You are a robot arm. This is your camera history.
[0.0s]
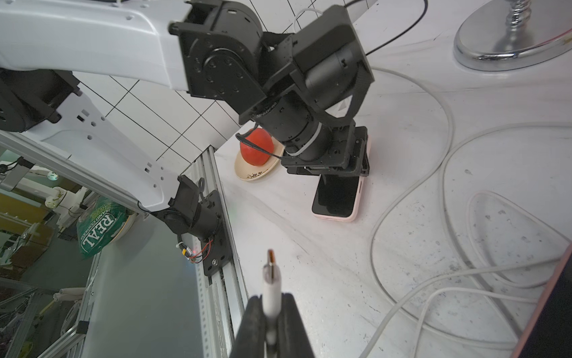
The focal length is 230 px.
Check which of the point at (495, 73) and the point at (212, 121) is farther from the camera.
The point at (212, 121) is farther.

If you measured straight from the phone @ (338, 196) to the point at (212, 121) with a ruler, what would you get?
approx 50.8 centimetres

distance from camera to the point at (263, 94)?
The camera is 20.3 centimetres from the point at (263, 94).

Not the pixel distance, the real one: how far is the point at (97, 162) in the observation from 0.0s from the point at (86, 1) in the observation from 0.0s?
The distance is about 19.5 centimetres.

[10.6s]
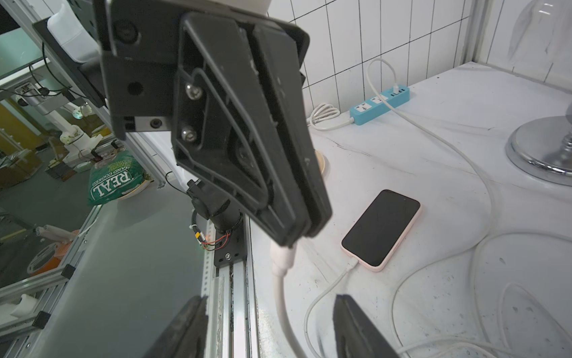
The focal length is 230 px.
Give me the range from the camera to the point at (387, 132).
60.1 centimetres or so.

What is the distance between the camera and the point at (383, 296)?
Roughly 34.7 centimetres.

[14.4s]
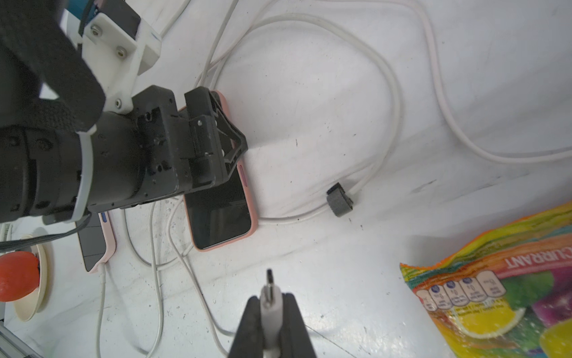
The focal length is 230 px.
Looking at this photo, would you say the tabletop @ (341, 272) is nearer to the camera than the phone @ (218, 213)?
yes

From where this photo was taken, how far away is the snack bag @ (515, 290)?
About 12.6 centimetres.

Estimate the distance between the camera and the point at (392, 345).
About 16.8 centimetres.

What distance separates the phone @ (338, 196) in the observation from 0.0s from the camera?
About 37.5 centimetres from the camera.

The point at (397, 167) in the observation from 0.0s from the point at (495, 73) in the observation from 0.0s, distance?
Around 19.7 centimetres, point to point.

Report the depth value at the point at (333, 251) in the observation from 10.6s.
That's 41.8 centimetres.

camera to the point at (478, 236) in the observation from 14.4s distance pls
The point at (478, 236) in the observation from 14.4s sits about 14.6 centimetres away.

